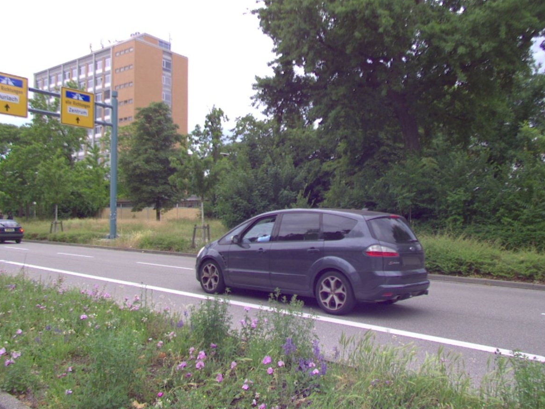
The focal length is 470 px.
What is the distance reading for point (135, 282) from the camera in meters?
10.5

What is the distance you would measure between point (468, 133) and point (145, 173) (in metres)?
25.7

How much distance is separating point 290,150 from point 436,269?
3453 cm

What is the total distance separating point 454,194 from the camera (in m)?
19.0

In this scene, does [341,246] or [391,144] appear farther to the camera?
[391,144]

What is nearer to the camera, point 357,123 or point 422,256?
point 422,256

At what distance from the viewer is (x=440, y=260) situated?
6234 millimetres

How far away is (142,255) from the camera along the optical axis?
2021cm

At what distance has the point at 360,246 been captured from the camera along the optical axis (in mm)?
6903

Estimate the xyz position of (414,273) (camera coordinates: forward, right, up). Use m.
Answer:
(6.32, 1.91, -0.91)

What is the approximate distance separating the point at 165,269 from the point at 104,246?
10.9m

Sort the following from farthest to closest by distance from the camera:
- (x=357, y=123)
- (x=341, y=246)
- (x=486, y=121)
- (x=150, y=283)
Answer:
(x=486, y=121) → (x=357, y=123) → (x=150, y=283) → (x=341, y=246)

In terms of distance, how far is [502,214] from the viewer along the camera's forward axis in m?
17.5

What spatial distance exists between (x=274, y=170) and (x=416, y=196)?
15037 mm

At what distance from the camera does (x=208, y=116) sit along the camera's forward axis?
44.5 metres

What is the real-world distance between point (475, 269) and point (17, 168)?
5088 cm

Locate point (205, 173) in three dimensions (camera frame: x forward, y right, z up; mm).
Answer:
(18981, -2719, 1234)

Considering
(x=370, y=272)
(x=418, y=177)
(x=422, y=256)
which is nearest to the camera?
(x=422, y=256)

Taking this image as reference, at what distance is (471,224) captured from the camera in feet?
61.2

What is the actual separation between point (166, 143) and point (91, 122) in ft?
63.3

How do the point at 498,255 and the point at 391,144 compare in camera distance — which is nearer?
the point at 498,255

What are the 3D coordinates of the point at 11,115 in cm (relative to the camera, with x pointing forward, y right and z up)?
(2019, -1129, 374)

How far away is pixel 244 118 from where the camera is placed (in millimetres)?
37178
